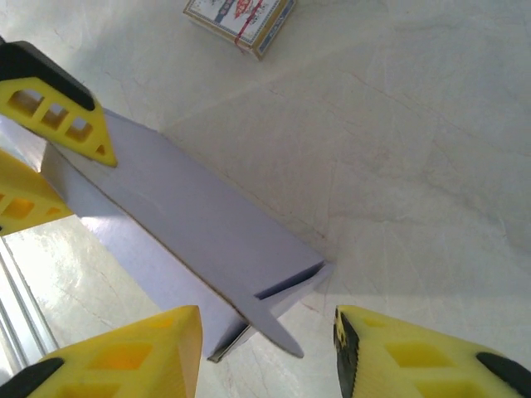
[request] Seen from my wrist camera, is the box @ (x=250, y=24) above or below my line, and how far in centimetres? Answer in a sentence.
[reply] That's 8.5 cm up, gripper frame.
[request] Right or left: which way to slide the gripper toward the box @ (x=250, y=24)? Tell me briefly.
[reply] Should be left.
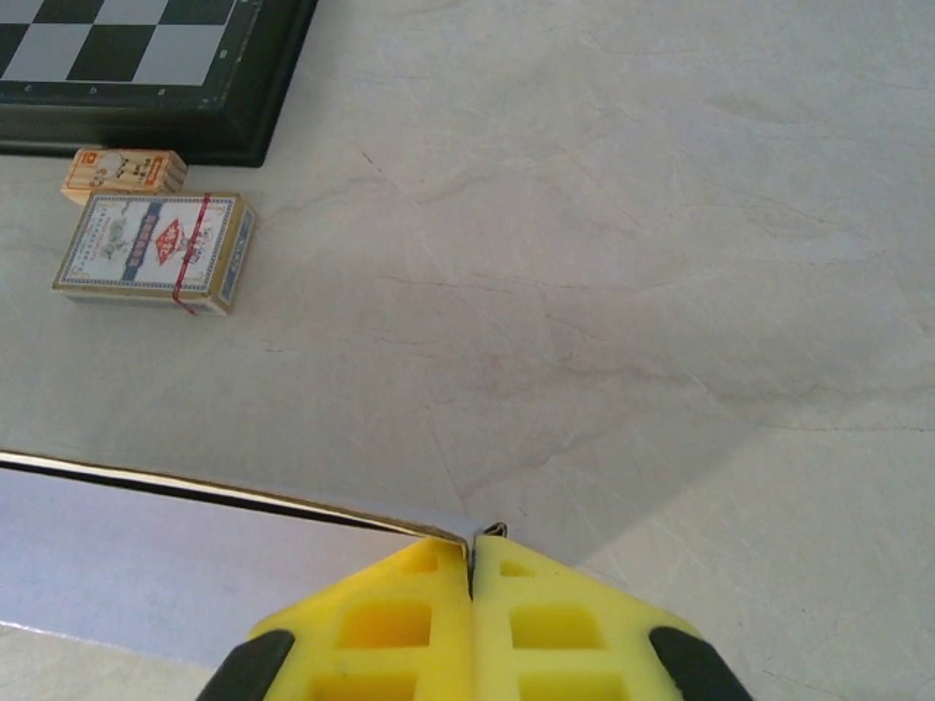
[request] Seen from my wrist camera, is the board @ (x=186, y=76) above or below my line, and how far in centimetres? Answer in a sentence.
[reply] That's 7.1 cm up, gripper frame.
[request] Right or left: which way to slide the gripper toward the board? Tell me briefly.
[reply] Should be left.
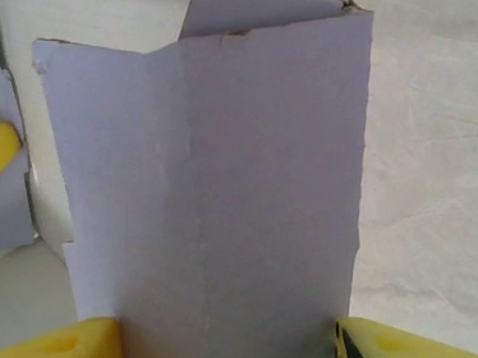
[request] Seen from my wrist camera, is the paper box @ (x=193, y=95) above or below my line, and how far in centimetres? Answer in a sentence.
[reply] That's 5.1 cm up, gripper frame.
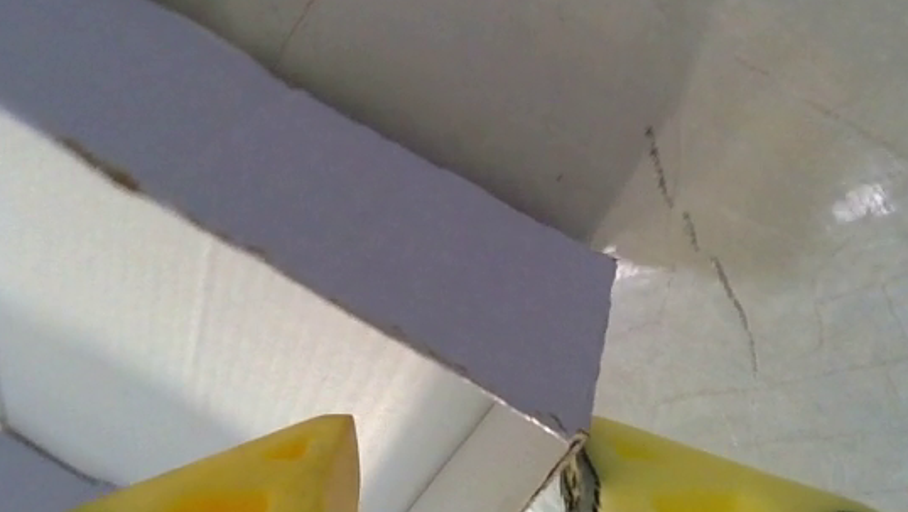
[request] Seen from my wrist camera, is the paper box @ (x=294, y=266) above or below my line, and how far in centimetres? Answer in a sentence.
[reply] That's 3.0 cm up, gripper frame.
